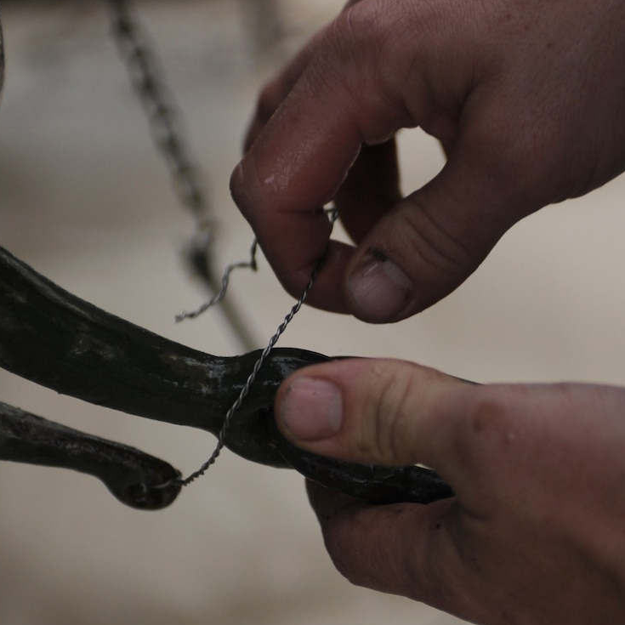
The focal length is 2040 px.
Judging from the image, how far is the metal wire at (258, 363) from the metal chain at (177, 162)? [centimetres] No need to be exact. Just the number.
27

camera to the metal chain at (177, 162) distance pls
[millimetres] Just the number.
785

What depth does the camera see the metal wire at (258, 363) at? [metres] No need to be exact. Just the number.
0.53

